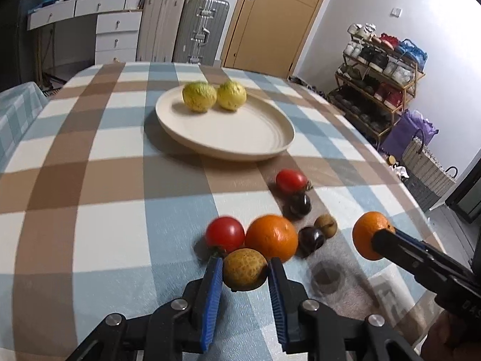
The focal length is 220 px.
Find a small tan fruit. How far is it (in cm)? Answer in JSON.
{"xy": [244, 269], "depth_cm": 12.2}
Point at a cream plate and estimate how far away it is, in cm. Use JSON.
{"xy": [237, 133], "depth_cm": 29.6}
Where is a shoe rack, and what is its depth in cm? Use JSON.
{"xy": [379, 87], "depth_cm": 125.0}
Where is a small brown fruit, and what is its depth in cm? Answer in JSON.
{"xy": [326, 225], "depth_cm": 20.0}
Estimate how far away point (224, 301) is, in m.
0.15
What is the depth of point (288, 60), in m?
2.23
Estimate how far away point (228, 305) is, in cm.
14.8
